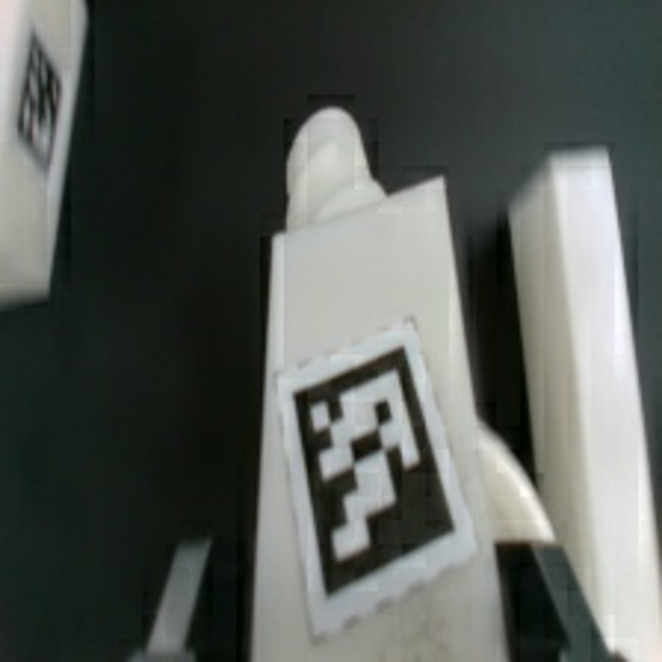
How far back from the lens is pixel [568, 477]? ~15.2 centimetres
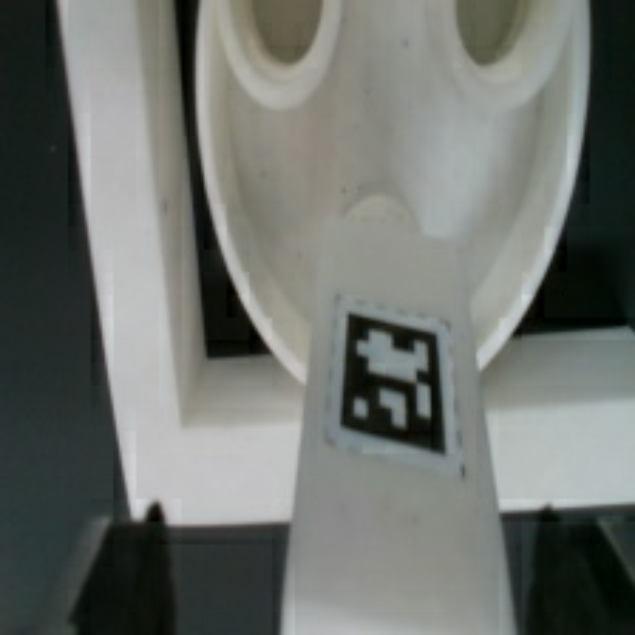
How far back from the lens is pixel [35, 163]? ~15.2 centimetres
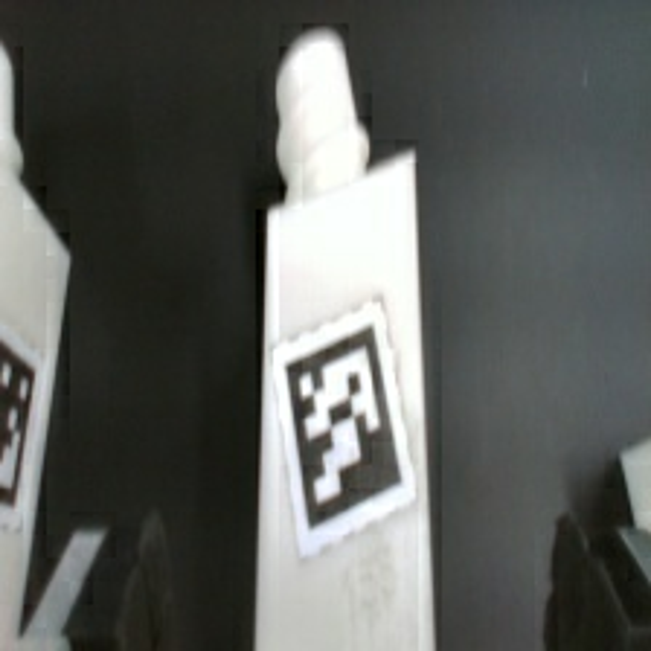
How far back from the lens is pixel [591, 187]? ~15.1 centimetres
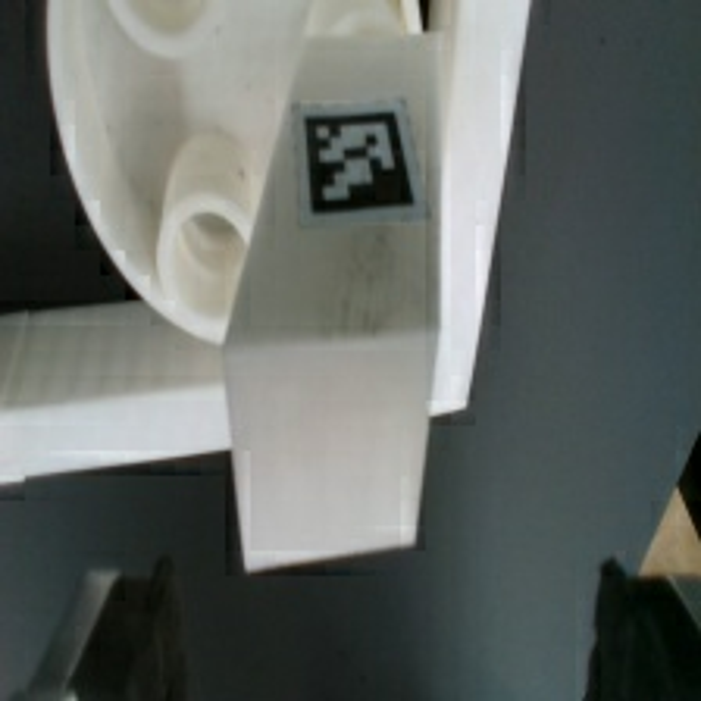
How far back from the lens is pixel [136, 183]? ~17.1 centimetres
